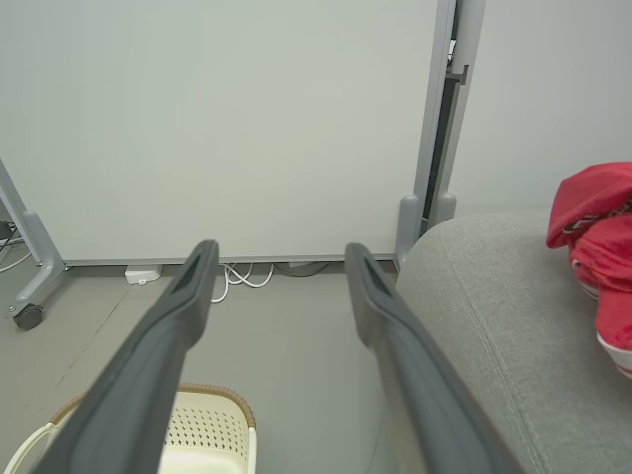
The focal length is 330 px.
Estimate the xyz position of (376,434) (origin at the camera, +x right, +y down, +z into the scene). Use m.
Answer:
(0.098, 0.327, 0.537)

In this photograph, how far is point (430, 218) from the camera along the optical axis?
30.15 inches

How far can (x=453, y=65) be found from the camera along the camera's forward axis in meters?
0.593

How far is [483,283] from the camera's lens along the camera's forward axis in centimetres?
34.1

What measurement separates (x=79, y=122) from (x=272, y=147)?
41.3 cm

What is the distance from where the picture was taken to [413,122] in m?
0.643

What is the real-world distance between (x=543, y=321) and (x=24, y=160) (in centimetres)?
97.4

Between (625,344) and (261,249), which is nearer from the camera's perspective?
(625,344)

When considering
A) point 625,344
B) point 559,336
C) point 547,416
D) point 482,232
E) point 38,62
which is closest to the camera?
point 625,344

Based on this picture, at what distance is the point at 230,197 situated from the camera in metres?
0.727

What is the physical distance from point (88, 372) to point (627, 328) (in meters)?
0.815

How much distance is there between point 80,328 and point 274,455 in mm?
560

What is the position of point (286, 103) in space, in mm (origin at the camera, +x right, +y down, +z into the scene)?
(-58, -260, 616)

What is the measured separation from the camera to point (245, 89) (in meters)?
0.599

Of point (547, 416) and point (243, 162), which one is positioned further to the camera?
point (243, 162)

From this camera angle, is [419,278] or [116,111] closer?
[419,278]

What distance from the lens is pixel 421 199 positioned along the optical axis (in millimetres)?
743

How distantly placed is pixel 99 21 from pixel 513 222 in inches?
29.31

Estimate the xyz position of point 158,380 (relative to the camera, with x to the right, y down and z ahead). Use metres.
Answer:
(-0.032, 0.029, 0.062)

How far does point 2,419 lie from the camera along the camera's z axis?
527mm

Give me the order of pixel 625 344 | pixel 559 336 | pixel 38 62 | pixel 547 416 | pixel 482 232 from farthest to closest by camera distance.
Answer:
pixel 38 62, pixel 482 232, pixel 559 336, pixel 547 416, pixel 625 344

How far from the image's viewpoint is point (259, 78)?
590 mm

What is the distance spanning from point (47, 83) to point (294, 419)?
80.1cm
